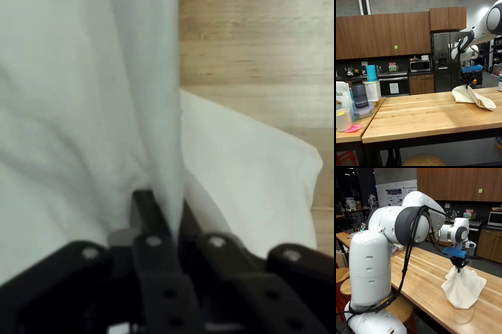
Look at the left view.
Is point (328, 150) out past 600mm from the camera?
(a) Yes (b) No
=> b
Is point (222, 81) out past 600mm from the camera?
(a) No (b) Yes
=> a
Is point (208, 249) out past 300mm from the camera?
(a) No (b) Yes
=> a
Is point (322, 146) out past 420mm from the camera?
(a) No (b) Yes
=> a
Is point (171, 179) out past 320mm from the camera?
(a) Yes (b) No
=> b
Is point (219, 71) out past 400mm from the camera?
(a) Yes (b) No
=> b
